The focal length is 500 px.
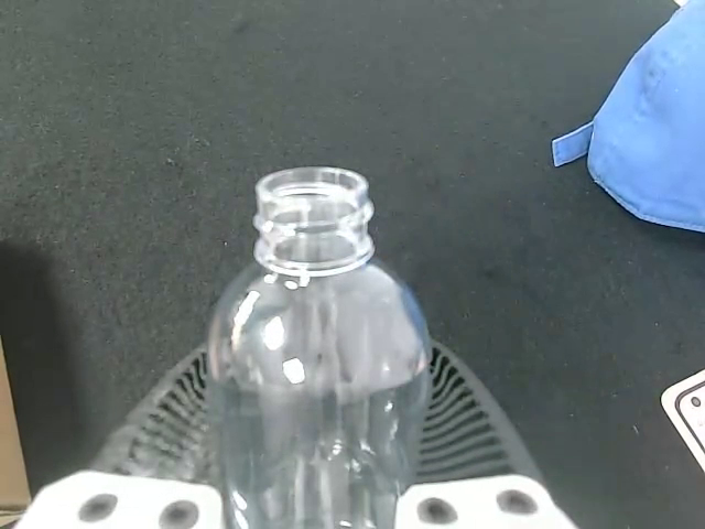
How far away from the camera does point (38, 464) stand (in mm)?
228

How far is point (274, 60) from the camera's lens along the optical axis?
1.060 ft

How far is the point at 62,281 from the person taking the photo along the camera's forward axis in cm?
26.2

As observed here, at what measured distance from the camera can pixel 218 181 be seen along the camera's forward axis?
28.7 centimetres

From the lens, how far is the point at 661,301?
268 mm

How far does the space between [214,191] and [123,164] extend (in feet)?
0.184

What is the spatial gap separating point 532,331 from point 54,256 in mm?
257

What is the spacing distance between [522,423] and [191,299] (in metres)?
0.179

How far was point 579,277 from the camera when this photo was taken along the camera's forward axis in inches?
10.69

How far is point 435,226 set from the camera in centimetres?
28.1

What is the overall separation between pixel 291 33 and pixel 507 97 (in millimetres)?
148

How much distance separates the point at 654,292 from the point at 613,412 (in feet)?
0.233

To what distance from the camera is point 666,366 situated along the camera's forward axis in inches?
10.06

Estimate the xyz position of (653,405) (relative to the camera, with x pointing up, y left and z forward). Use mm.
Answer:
(-70, -146, 248)

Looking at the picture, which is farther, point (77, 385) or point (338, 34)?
point (338, 34)

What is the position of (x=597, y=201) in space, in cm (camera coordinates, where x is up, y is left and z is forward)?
(3.7, -13.7, 28.9)

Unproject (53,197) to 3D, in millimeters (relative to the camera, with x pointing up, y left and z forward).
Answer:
(38, 173, 280)

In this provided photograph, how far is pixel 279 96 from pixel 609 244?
0.704ft

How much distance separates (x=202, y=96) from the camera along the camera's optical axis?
30.9cm
